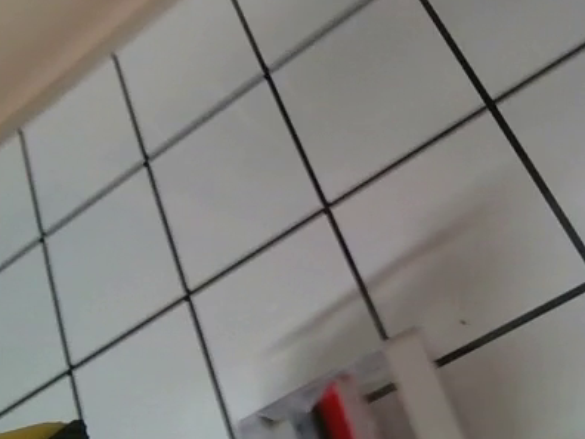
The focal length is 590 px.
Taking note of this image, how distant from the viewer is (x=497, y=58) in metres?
0.288

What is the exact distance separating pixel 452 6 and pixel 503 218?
0.399ft

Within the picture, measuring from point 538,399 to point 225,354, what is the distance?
0.548ft

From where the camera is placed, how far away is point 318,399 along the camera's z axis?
9.58 inches

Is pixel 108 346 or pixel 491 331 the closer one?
pixel 491 331

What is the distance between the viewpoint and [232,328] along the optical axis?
0.328 metres

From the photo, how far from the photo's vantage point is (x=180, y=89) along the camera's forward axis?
395 millimetres

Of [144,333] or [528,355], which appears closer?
[528,355]

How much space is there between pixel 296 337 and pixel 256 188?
91 mm

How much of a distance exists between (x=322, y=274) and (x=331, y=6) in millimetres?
161

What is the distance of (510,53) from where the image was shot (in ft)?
0.934

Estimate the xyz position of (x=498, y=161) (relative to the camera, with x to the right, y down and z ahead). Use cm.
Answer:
(10.0, -2.8, 27.4)

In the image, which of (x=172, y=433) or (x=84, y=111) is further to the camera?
(x=84, y=111)

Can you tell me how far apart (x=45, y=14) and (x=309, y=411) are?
1.119 feet

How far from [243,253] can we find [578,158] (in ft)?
0.604

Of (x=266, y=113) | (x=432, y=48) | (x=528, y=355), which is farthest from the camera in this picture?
(x=266, y=113)

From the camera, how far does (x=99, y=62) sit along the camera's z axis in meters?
0.444

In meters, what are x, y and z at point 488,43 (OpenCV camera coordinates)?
(0.100, -0.090, 0.292)

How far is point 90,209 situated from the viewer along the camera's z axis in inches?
16.15

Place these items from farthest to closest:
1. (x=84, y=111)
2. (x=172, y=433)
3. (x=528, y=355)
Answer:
(x=84, y=111) > (x=172, y=433) > (x=528, y=355)

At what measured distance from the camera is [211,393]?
0.324 metres

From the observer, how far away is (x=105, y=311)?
38.0cm

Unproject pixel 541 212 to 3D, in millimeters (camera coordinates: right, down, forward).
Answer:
(114, -4, 258)
